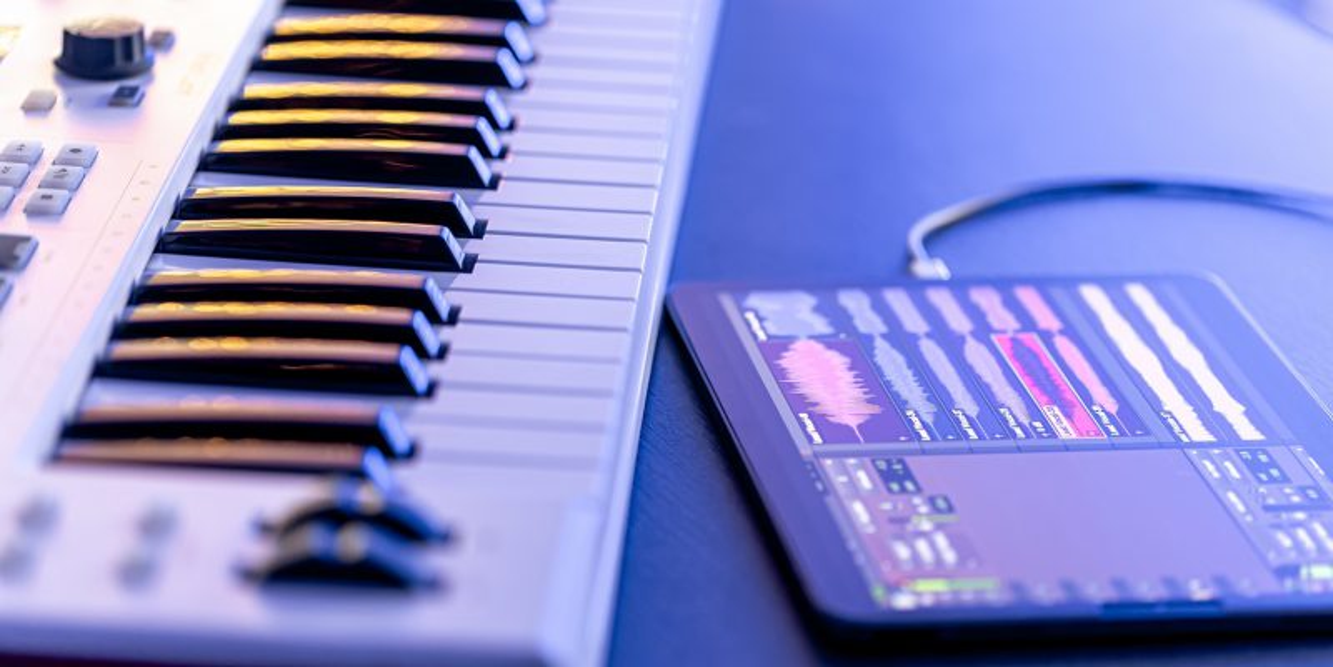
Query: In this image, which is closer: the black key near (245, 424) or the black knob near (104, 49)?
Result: the black key
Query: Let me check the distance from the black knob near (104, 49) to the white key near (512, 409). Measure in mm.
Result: around 176 millimeters
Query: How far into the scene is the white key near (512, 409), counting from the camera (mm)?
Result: around 560 millimeters
